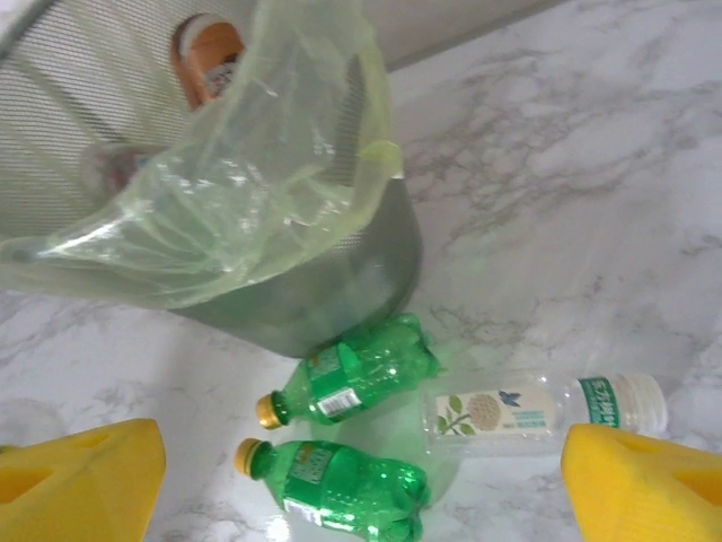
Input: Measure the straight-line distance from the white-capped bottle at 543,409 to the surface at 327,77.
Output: Roughly 24.7 centimetres in a straight line.
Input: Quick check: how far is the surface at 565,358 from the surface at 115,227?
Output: I get 33.0 centimetres.
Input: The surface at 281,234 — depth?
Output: About 20.0 centimetres.
